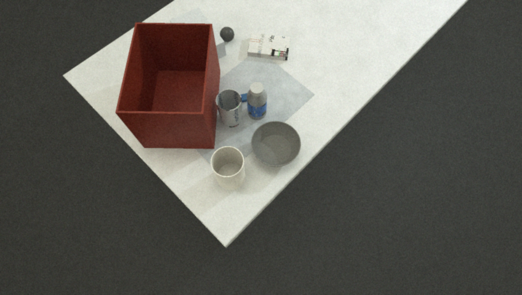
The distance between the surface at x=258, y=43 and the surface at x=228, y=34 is 85 mm.
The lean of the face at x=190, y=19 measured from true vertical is 90°.
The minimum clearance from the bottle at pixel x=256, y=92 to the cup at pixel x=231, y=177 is 123 mm.
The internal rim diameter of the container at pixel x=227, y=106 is 54 mm.
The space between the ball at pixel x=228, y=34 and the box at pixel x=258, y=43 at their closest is 45 mm.
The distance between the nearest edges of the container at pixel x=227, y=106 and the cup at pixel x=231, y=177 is 89 mm.
